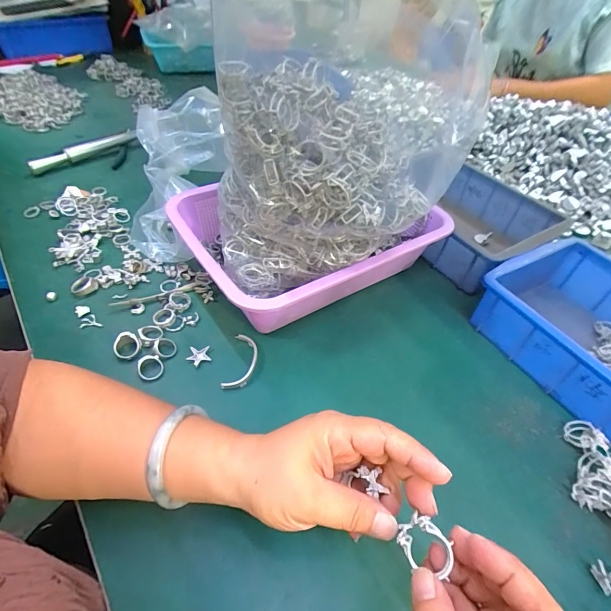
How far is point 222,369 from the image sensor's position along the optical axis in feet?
1.22

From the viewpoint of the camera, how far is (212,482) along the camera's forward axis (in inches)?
8.98

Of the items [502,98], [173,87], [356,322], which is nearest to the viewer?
[356,322]

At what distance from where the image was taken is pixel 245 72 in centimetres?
25.9

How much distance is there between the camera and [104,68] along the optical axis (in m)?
0.86

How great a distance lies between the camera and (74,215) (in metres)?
0.51

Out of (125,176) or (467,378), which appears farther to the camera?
(125,176)

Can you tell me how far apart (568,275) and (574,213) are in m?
0.20

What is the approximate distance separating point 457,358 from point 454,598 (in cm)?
24.0

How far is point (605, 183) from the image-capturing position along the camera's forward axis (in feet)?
2.03

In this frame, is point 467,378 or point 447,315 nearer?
point 467,378

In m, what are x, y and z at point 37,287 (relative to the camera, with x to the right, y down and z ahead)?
(-0.309, -0.021, 0.417)

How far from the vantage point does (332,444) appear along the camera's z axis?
21.8cm

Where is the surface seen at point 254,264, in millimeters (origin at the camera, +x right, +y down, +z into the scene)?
(-52, -42, 367)

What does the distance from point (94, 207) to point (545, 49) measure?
3.706 ft

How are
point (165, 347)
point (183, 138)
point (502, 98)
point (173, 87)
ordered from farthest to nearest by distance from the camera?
1. point (173, 87)
2. point (502, 98)
3. point (183, 138)
4. point (165, 347)

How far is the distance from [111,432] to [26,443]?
0.05m

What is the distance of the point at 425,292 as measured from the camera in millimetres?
467

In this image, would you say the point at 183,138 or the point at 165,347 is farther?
the point at 183,138

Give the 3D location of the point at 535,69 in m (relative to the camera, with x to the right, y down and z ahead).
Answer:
(0.623, -0.640, 0.979)

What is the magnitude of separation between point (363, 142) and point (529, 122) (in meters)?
0.54

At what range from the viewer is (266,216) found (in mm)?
316

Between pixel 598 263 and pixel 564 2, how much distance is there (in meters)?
0.88
